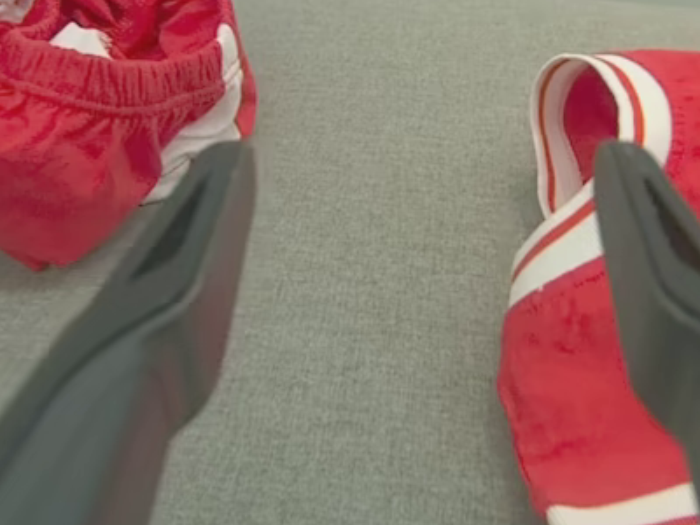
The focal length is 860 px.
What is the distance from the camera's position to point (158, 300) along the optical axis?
0.273 feet

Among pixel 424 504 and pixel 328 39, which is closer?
pixel 424 504

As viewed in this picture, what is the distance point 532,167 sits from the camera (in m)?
0.343

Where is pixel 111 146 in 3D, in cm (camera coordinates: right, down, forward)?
(-7.5, -3.7, 26.9)

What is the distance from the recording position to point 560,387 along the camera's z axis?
0.235 metres

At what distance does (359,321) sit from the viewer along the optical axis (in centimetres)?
28.3

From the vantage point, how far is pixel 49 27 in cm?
32.3

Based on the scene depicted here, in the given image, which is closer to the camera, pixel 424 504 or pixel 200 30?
pixel 424 504

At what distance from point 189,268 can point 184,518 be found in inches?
6.53

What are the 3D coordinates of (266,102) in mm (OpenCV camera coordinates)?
(-37, -72, 383)

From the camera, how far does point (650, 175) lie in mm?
96

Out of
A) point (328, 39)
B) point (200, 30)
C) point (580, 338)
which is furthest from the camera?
point (328, 39)

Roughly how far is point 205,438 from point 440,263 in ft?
0.325

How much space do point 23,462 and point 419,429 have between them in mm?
193

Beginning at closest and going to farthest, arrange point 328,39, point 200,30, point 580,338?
point 580,338 → point 200,30 → point 328,39

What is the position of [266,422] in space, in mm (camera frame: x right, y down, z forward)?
(-23, 45, 256)

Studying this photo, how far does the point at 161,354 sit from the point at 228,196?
2.2 centimetres

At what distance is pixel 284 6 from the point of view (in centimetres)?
47.3

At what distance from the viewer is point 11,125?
26.0cm

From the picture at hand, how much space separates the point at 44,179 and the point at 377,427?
0.123m

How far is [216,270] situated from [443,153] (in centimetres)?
27.0

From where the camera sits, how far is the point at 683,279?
0.084m
